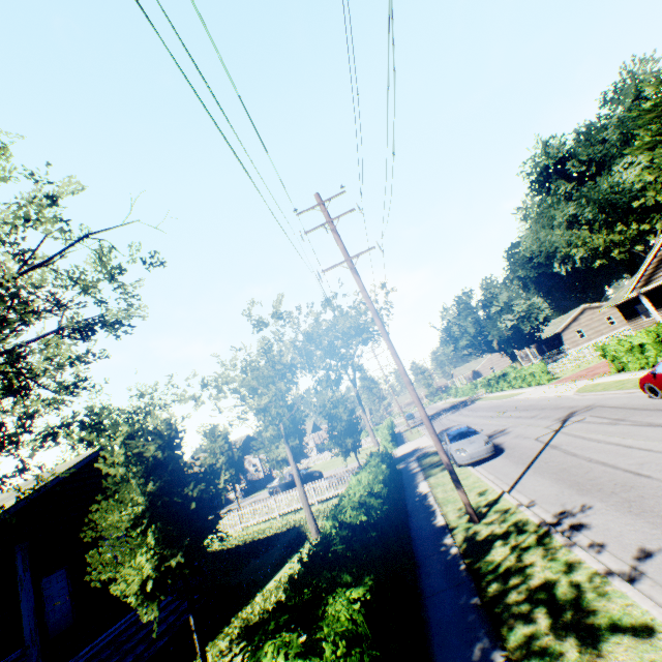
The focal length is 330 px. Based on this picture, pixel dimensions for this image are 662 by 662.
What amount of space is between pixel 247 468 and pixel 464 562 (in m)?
52.1

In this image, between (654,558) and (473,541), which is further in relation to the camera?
(473,541)

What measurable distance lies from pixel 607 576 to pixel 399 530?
4.30m

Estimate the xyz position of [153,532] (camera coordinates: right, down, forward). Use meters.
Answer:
(-4.21, 4.78, 7.86)

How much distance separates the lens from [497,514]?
9195 mm

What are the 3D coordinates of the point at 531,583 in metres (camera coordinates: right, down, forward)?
(3.58, 4.52, 5.91)

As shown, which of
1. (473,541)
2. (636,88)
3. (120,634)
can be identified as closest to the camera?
(473,541)

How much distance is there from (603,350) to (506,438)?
437 inches

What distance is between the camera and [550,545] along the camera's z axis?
22.2 feet

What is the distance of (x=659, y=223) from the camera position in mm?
49531

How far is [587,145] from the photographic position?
2409 inches

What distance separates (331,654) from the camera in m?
3.32

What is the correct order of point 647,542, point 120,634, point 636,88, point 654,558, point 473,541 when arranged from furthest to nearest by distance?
point 636,88
point 120,634
point 473,541
point 647,542
point 654,558

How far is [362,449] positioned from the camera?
1907 inches

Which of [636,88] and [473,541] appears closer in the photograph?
[473,541]

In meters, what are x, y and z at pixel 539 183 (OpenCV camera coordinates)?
(44.79, -31.67, 71.12)

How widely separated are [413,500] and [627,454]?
7.56 m

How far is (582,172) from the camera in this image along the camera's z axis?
60.4m

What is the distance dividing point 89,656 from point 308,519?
827 centimetres

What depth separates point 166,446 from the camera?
8.62 m

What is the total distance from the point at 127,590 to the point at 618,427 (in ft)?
52.3

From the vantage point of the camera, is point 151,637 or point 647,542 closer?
point 647,542

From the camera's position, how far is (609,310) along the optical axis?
53.4 m
